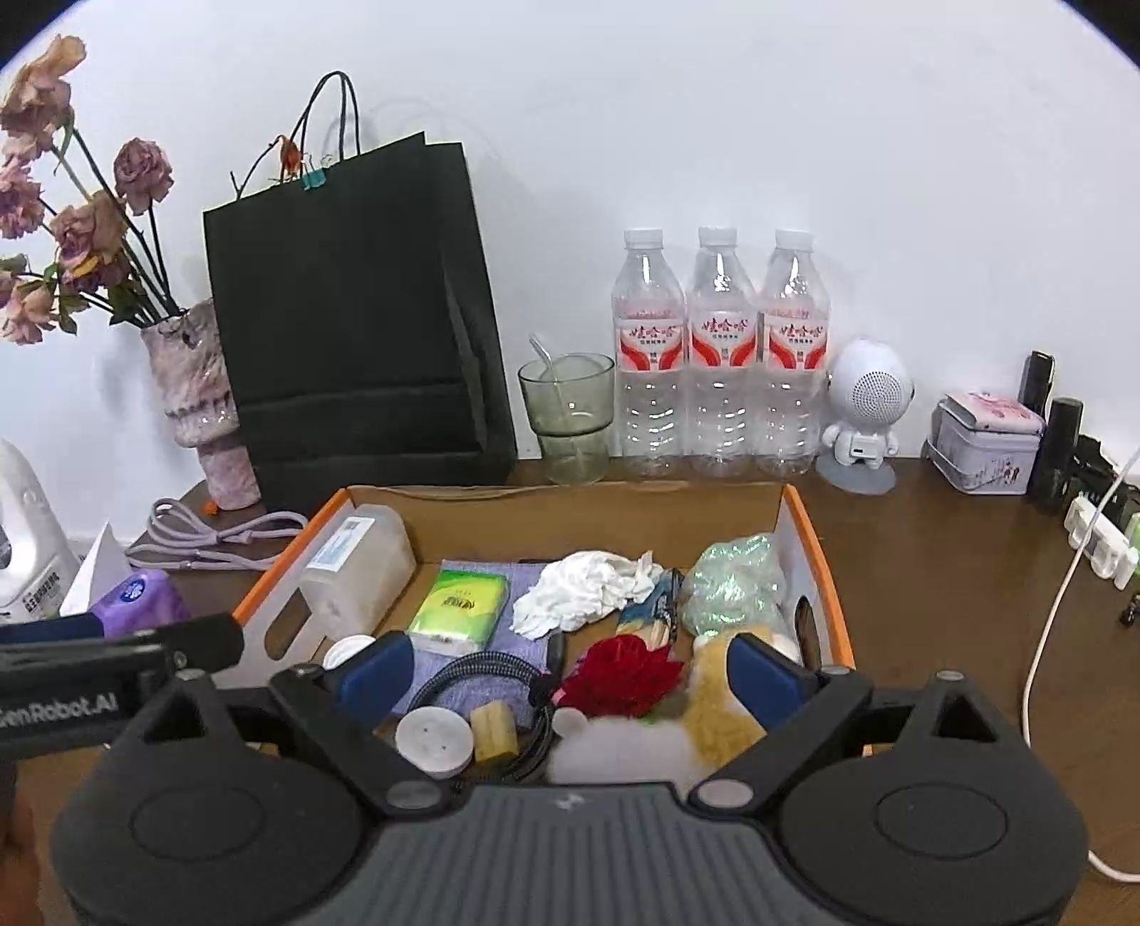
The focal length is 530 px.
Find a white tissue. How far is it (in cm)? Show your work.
Pixel: (583, 586)
Endpoints: (512, 618), (652, 559)
Size in the image = sqrt((652 - 512)**2 + (618 - 559)**2) = 152 px
Real size ~ 9.8 cm
Distance = focal length * real size / size in the image = 530 * 9.8 / 152 = 34.2 cm
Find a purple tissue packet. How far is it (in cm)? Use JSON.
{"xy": [148, 599], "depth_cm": 29.6}
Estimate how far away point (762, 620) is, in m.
0.265
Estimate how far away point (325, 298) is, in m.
0.378
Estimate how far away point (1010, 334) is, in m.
0.386
